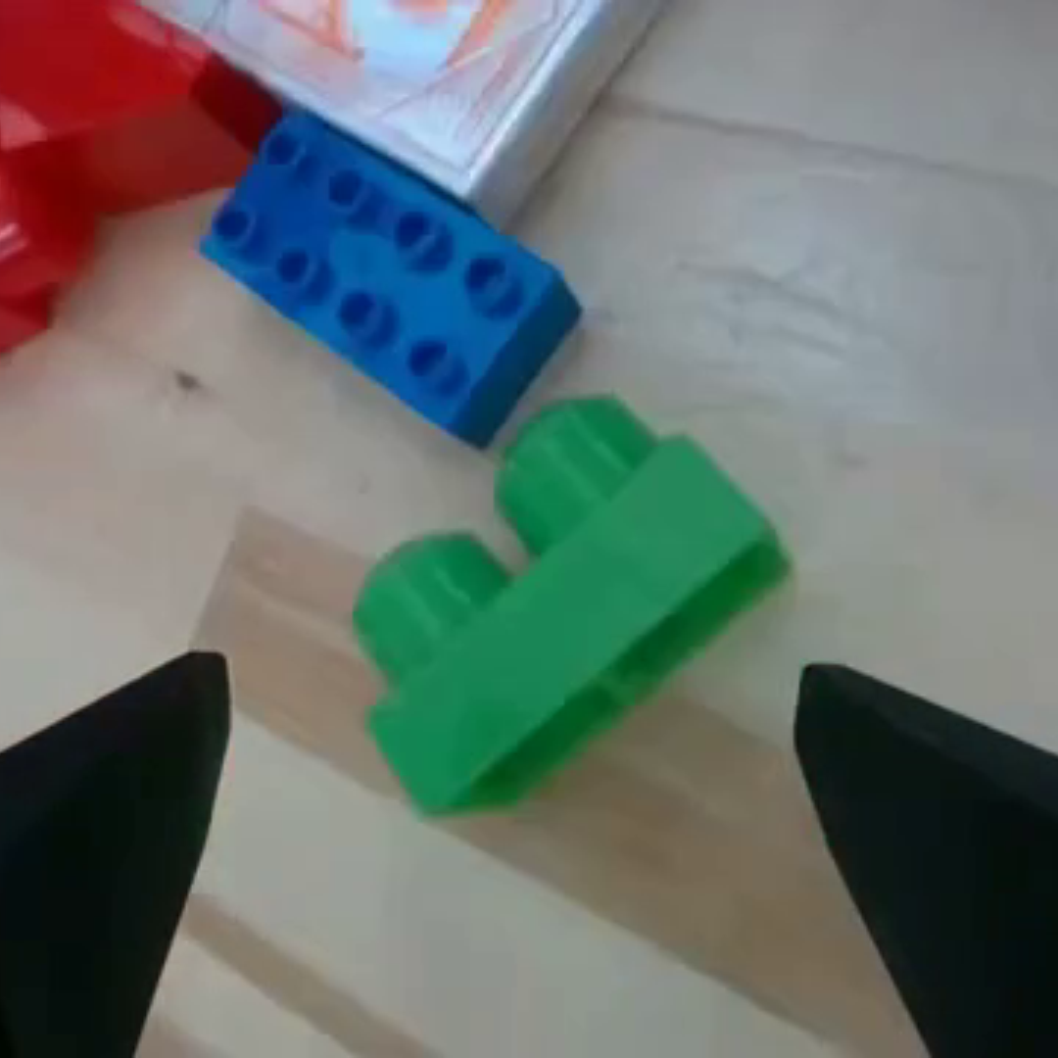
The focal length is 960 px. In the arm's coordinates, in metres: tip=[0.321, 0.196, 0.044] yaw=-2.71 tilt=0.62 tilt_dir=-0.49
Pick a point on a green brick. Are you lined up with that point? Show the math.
Green brick: at (571, 603)
Spot straight below the gripper: (574, 690)
Error right in the image ~ -0.001 m
Error up in the image ~ 0.012 m
Image right, in the arm's axes = (cos(yaw), sin(yaw)) = (cos(-2.71), sin(-2.71)) = (-0.908, -0.418)
Image up, in the arm's axes = (-sin(yaw), cos(yaw)) = (0.418, -0.908)
Move = error right * image right + error up * image up = -0.001 * (-0.908, -0.418) + 0.012 * (0.418, -0.908) = (0.006, -0.010) m
Goal = tip + move = (0.321, 0.196) + (0.006, -0.010) = (0.327, 0.186) m
Length of the move = sqrt(0.006**2 + (-0.010)**2) = 0.012 m
Lined up (within 0.02 m)? 0.012 < 0.02, so yes
